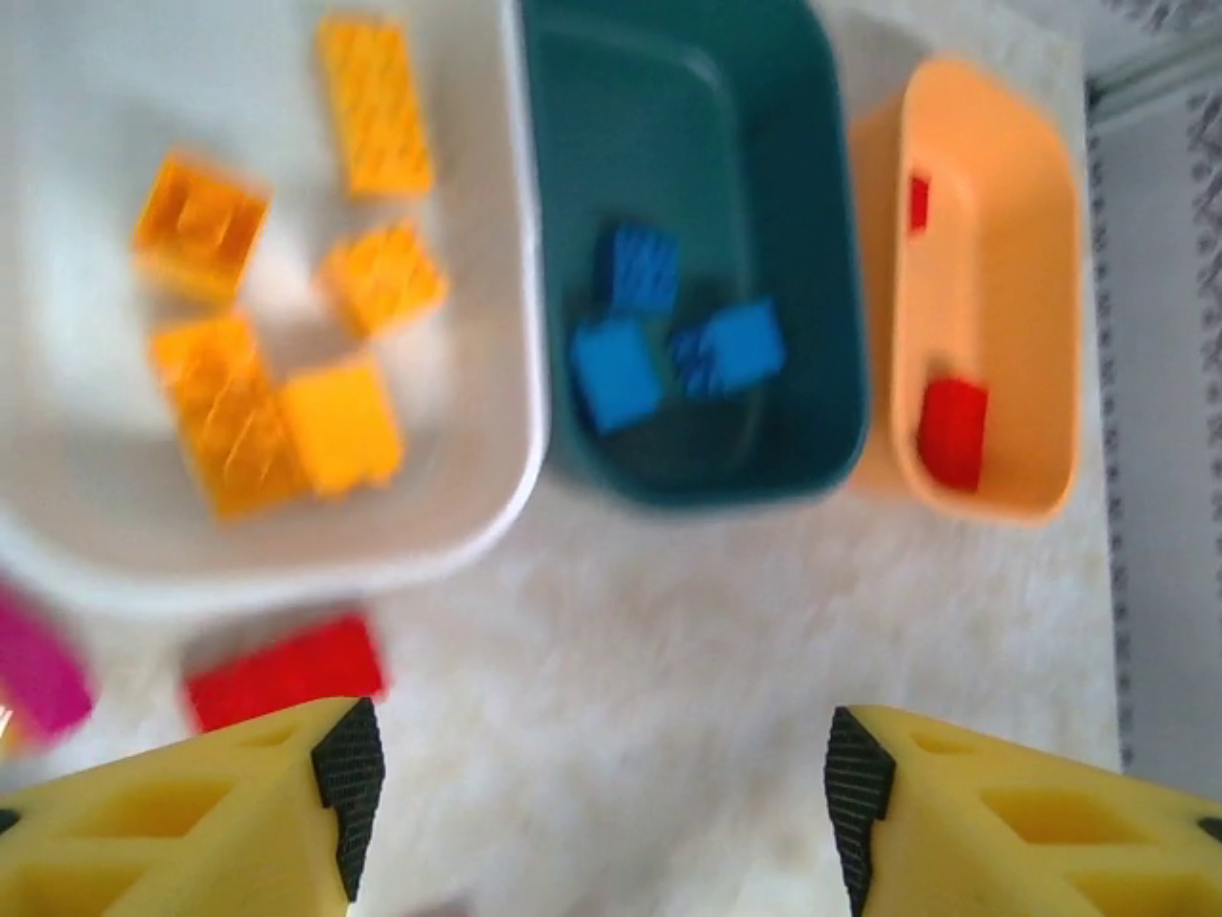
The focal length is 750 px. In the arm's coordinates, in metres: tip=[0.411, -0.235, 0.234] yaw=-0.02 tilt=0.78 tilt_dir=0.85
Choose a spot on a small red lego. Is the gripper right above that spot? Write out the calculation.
Small red lego: at (329, 660)
Going straight down, the gripper lands at: (286, 612)
Error right in the image ≈ 0.012 m
Error up in the image ≈ -0.016 m
Image right, in the arm's axes = (cos(yaw), sin(yaw)) = (cos(-0.02), sin(-0.02)) = (1.000, -0.020)
Image up, in the arm's axes = (-sin(yaw), cos(yaw)) = (0.020, 1.000)
Move = error right * image right + error up * image up = 0.012 * (1.000, -0.020) + (-0.016) * (0.020, 1.000) = (0.012, -0.016) m
Target = tip + move = (0.411, -0.235) + (0.012, -0.016) = (0.423, -0.251) m
Length of the move = sqrt(0.012^2 + (-0.016)^2) = 0.02000 m
Lined up (within 0.02 m)? 0.02000 >= 0.02, so no
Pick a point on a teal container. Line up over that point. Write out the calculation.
Teal container: at (690, 119)
Going straight down, the gripper lands at: (286, 612)
Error right in the image ≈ 0.179 m
Error up in the image ≈ 0.242 m
Image right, in the arm's axes = (cos(yaw), sin(yaw)) = (cos(-0.02), sin(-0.02)) = (1.000, -0.020)
Image up, in the arm's axes = (-sin(yaw), cos(yaw)) = (0.020, 1.000)
Move = error right * image right + error up * image up = 0.179 * (1.000, -0.020) + 0.242 * (0.020, 1.000) = (0.184, 0.238) m
Target = tip + move = (0.411, -0.235) + (0.184, 0.238) = (0.595, 0.003) m
Length of the move = sqrt(0.184^2 + 0.238^2) = 0.301 m
Lined up to begin with (within 0.02 m)? 0.301 >= 0.02, so no
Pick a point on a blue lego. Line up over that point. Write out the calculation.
Blue lego: at (613, 363)
Going straight down, the gripper lands at: (286, 612)
Error right in the image ≈ 0.117 m
Error up in the image ≈ 0.100 m
Image right, in the arm's axes = (cos(yaw), sin(yaw)) = (cos(-0.02), sin(-0.02)) = (1.000, -0.020)
Image up, in the arm's axes = (-sin(yaw), cos(yaw)) = (0.020, 1.000)
Move = error right * image right + error up * image up = 0.117 * (1.000, -0.020) + 0.100 * (0.020, 1.000) = (0.119, 0.098) m
Target = tip + move = (0.411, -0.235) + (0.119, 0.098) = (0.530, -0.137) m
Length of the move = sqrt(0.119^2 + 0.098^2) = 0.154 m
Lined up to begin with (within 0.02 m)? 0.154 >= 0.02, so no
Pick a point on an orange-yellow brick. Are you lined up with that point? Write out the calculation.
Orange-yellow brick: at (375, 106)
Going straight down, the gripper lands at: (286, 612)
Error right in the image ≈ 0.017 m
Error up in the image ≈ 0.189 m
Image right, in the arm's axes = (cos(yaw), sin(yaw)) = (cos(-0.02), sin(-0.02)) = (1.000, -0.020)
Image up, in the arm's axes = (-sin(yaw), cos(yaw)) = (0.020, 1.000)
Move = error right * image right + error up * image up = 0.017 * (1.000, -0.020) + 0.189 * (0.020, 1.000) = (0.021, 0.189) m
Target = tip + move = (0.411, -0.235) + (0.021, 0.189) = (0.432, -0.046) m
Length of the move = sqrt(0.021^2 + 0.189^2) = 0.190 m
Lined up (within 0.02 m)? 0.190 >= 0.02, so no
